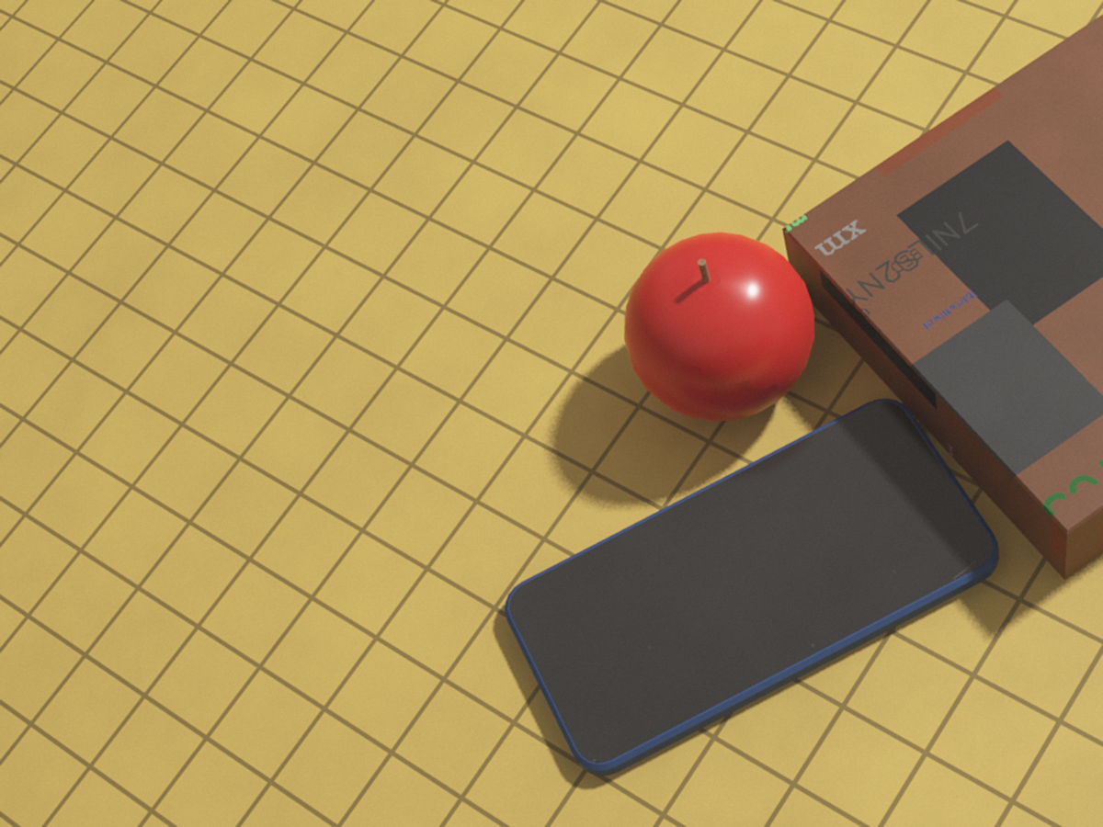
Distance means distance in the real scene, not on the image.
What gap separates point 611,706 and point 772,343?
0.124 m

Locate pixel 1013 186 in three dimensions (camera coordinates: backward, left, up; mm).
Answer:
(-615, -150, 73)

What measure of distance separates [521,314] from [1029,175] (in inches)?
7.11

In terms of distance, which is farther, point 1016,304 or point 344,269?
point 344,269

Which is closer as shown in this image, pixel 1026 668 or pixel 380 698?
pixel 1026 668

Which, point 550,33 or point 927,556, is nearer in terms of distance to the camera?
point 927,556

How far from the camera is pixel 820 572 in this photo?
1.945ft

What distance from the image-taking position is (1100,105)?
0.623 metres

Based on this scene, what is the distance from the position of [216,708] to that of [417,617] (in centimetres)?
7.3

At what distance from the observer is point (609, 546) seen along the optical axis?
24.12 inches

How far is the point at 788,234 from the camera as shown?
626 millimetres

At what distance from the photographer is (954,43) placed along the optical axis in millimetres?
691

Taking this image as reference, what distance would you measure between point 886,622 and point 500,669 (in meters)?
0.124

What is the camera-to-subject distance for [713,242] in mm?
607

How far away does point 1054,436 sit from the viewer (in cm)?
56.9

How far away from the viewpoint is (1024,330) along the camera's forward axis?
58.9cm

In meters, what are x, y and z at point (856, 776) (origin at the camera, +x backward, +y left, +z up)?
(-0.568, -0.091, -0.109)
